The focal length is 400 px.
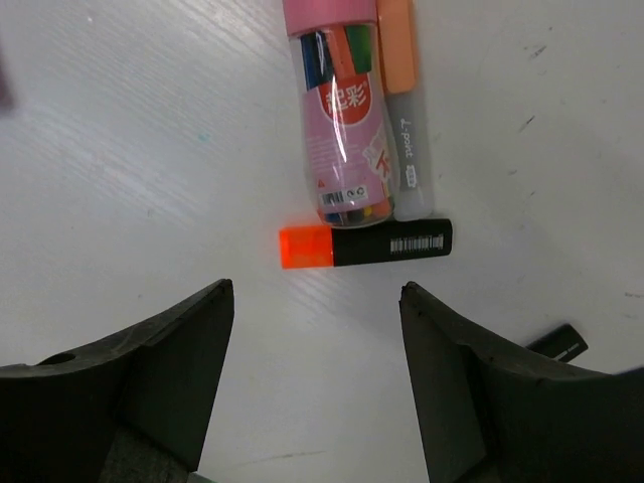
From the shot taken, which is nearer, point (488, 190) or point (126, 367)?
point (126, 367)

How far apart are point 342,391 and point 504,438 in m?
0.255

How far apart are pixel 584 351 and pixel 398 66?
23.0cm

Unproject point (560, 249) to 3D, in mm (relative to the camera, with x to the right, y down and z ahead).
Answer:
(149, 7, 254)

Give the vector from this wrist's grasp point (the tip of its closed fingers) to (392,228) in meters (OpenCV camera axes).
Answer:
(0.043, -0.025, 0.088)

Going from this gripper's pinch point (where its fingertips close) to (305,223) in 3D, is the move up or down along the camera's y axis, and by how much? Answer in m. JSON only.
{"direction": "up", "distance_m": 0.028}

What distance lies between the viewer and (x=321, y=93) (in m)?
0.180

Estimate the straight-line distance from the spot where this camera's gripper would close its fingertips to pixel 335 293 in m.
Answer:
0.118

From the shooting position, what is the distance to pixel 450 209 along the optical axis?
243 mm

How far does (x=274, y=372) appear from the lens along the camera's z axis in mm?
292

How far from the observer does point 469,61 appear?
0.692ft

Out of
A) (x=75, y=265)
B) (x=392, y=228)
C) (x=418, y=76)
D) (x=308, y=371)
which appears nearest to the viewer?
(x=418, y=76)

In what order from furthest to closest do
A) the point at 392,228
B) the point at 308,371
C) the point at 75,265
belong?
the point at 308,371, the point at 75,265, the point at 392,228

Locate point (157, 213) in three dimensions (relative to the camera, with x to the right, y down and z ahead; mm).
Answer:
(-108, -15, 244)

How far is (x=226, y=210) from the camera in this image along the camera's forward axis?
0.798 feet

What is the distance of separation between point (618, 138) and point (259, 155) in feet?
0.686

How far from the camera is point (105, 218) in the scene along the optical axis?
0.245 m

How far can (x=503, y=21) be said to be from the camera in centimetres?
20.4

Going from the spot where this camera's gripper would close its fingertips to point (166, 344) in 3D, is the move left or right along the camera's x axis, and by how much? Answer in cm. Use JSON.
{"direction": "left", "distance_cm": 3.2}

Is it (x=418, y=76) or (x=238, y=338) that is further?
(x=238, y=338)

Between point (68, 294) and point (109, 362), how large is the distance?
0.238m

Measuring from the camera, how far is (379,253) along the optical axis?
0.239 metres

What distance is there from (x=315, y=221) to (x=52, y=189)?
0.528 ft

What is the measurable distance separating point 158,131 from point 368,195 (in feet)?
0.419

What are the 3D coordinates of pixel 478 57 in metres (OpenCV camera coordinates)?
(0.079, -0.097, 0.210)

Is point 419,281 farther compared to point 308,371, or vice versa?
point 308,371

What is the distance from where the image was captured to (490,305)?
0.886 ft
